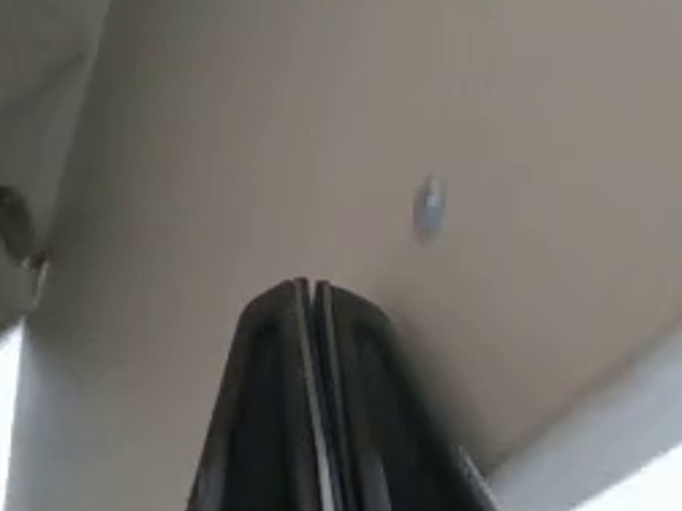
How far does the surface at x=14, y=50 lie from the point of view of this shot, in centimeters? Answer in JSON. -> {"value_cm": 48.0}
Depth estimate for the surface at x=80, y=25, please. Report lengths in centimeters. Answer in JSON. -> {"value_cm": 49.9}
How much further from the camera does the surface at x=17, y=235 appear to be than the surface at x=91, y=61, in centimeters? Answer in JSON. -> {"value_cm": 9.2}
